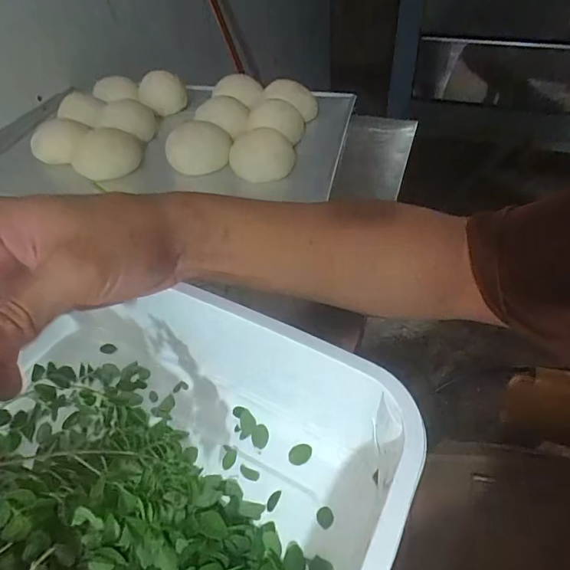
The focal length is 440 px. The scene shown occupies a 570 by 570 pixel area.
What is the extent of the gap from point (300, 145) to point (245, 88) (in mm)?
116

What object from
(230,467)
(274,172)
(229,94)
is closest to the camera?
(230,467)

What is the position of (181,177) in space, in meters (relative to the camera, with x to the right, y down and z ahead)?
(-0.124, -0.129, 0.524)

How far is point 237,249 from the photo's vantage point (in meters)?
0.276

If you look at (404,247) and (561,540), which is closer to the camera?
(404,247)

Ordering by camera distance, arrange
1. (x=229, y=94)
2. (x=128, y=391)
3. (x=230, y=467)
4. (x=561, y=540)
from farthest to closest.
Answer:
(x=229, y=94) > (x=561, y=540) > (x=128, y=391) > (x=230, y=467)

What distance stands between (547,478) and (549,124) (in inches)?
32.16

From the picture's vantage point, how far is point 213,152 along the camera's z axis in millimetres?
513

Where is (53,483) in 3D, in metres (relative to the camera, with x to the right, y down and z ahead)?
(-0.103, 0.088, 0.194)

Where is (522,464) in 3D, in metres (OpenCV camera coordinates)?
(0.250, 0.190, 0.461)

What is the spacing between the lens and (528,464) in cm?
46.0

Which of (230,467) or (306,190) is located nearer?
(230,467)

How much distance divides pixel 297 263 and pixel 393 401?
12.2 cm

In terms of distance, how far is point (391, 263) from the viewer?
0.327m

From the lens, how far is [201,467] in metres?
0.282

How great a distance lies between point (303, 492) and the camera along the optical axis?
268 mm

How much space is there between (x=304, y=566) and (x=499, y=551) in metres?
0.267

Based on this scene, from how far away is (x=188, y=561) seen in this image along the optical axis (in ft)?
0.785

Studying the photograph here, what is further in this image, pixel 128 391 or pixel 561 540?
pixel 561 540

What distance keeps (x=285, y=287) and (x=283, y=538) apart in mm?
155

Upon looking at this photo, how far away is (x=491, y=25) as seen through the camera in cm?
78.9

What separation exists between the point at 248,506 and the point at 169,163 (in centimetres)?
39.6

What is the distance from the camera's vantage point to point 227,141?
1.706ft
